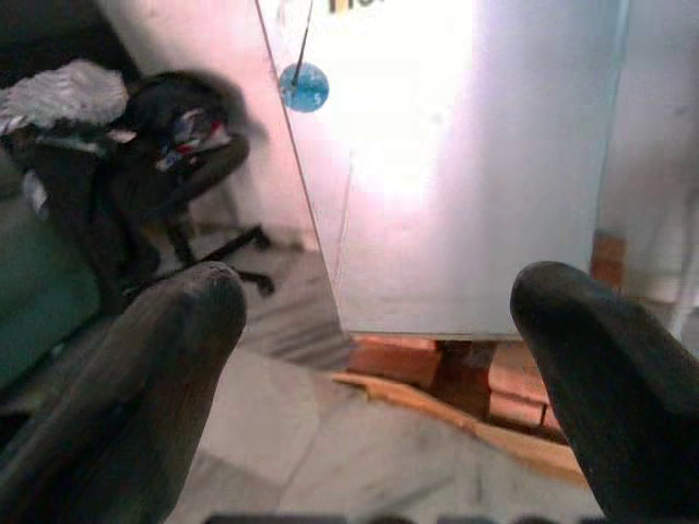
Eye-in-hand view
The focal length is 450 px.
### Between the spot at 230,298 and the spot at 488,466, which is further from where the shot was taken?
the spot at 488,466

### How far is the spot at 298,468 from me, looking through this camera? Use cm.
91.9 centimeters

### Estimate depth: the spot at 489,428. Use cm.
87.5 centimeters

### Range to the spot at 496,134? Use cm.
63.6 centimeters

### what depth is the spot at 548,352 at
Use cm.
8.9 centimeters

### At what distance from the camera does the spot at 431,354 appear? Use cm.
102.0 centimeters

